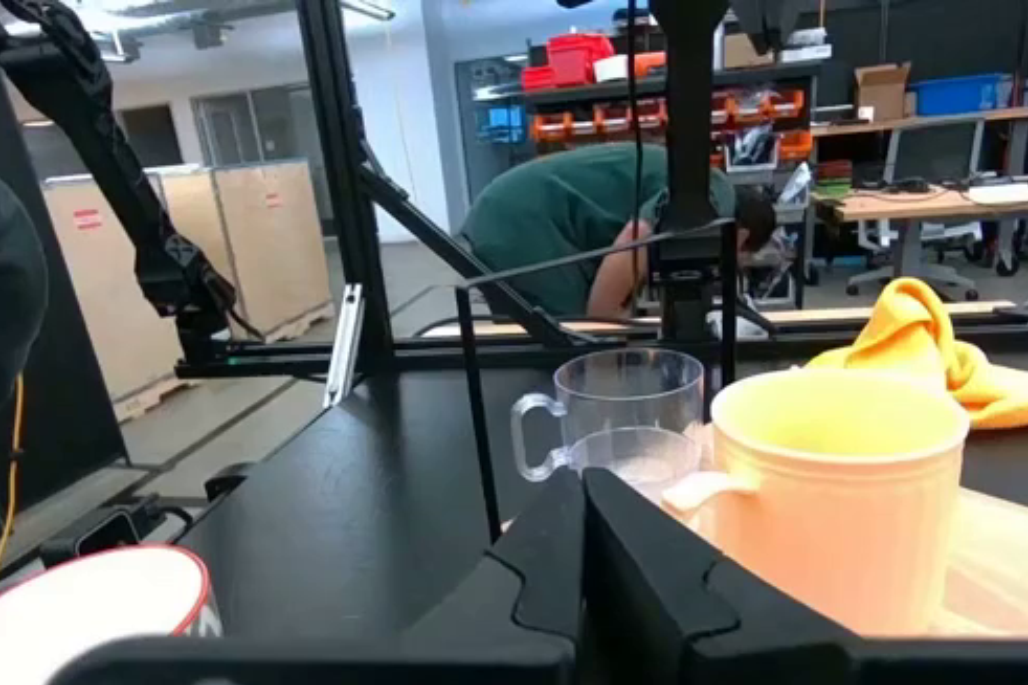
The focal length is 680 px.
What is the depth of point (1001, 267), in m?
3.701
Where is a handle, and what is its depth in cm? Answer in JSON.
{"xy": [534, 401], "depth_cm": 32.3}
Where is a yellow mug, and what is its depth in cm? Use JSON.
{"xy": [823, 505], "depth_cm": 22.3}
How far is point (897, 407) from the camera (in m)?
0.254
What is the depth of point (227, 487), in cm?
55.6
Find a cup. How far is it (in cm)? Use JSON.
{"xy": [631, 378], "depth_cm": 34.8}
